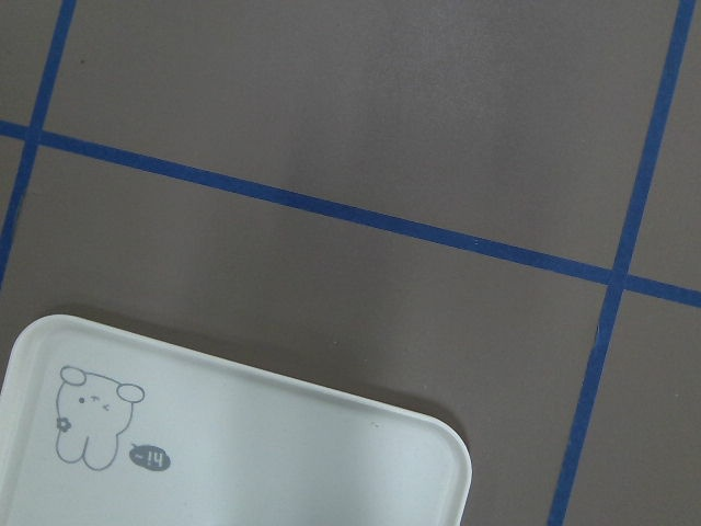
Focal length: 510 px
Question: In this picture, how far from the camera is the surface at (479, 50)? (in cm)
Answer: I'd estimate 33.0 centimeters.

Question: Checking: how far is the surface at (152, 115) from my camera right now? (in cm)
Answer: It's about 34.2 centimeters away.

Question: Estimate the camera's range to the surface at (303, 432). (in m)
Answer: It's 0.330 meters away.

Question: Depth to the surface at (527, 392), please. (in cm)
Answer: The depth is 32.6 centimeters.

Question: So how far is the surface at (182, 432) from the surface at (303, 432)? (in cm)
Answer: Close to 8.1 centimeters.

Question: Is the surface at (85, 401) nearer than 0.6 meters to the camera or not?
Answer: yes

